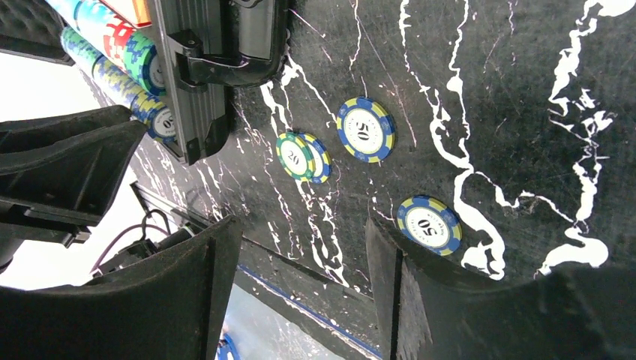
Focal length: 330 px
> remaining gripper advance to the green chip at 295,155?
That'd be 9.0 cm.
> remaining gripper advance to the blue disc at 429,224?
That'd be 2.0 cm.
> aim check on the green chip at 295,155, tolerance 3 cm
Return a boolean.
False
> left/right distance from the fingertips to the blue disc at 429,224
About 7.3 cm to the right.
